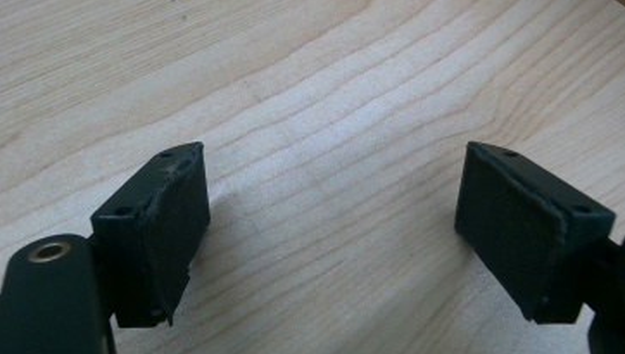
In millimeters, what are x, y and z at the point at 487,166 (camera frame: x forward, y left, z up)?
(82, -38, 2)

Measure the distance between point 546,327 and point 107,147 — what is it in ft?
0.423

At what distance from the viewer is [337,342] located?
89mm

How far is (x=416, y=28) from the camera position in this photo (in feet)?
0.442

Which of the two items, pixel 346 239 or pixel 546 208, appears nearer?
pixel 546 208

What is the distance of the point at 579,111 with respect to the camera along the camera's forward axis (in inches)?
4.77

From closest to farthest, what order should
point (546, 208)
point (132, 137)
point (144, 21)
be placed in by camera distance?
point (546, 208), point (132, 137), point (144, 21)

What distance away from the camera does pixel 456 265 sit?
9.9cm

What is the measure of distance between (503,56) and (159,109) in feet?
0.385

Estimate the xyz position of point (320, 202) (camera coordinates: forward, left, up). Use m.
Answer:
(0.105, -0.002, -0.007)

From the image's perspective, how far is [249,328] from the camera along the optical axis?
90 mm

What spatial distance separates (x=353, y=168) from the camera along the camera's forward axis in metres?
0.110

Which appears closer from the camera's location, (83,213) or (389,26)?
(83,213)

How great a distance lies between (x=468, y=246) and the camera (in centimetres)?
10.1

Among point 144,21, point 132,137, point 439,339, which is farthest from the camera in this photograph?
point 144,21

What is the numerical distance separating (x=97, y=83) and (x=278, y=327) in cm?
9.6

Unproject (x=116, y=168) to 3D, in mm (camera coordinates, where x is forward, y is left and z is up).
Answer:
(108, 57, 3)

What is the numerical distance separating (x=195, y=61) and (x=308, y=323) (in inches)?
3.59

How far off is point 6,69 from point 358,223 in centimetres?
12.6

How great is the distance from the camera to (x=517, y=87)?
0.125 m

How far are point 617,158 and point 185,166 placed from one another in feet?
0.409

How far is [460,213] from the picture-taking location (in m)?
0.100
